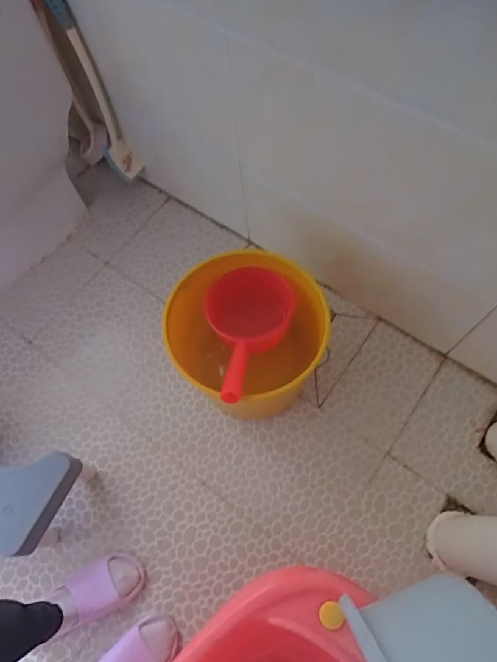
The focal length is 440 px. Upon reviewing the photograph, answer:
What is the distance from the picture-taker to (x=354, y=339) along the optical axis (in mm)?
1156

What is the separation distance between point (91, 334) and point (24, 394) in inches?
8.90

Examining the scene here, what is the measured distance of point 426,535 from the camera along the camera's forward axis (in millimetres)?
954

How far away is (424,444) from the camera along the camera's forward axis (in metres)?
1.03

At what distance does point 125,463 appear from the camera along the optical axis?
105.6 centimetres

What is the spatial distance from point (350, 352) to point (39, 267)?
0.94 meters

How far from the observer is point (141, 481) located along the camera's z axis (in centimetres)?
103.8

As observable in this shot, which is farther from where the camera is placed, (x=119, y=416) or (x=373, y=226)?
(x=119, y=416)

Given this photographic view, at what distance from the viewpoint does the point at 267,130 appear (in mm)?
1059

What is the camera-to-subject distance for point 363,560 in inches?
37.35

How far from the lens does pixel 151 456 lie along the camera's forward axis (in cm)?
105.9

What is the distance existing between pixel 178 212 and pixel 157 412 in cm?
64.2

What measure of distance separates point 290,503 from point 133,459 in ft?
1.28

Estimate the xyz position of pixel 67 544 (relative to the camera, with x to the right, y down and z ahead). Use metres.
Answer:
(-0.412, 0.487, 0.992)

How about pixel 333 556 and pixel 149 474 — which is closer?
pixel 333 556

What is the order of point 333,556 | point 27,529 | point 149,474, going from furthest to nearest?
1. point 149,474
2. point 333,556
3. point 27,529

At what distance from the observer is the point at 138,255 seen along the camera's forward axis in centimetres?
129.8

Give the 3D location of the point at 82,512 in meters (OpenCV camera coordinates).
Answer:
(-0.390, 0.427, 1.022)

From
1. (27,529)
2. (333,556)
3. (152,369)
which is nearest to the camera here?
(27,529)

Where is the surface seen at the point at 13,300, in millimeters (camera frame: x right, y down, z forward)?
(-682, -89, 1260)

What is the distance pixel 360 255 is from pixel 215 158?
52.1 cm

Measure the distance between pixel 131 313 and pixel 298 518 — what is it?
692 mm

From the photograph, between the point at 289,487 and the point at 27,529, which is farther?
the point at 289,487
